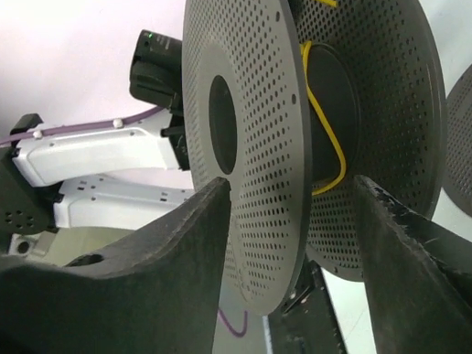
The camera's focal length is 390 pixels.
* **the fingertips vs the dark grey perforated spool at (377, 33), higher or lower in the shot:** lower
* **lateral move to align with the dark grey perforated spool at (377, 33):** 4.0 centimetres right
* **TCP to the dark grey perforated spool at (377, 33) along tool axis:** 7.3 centimetres
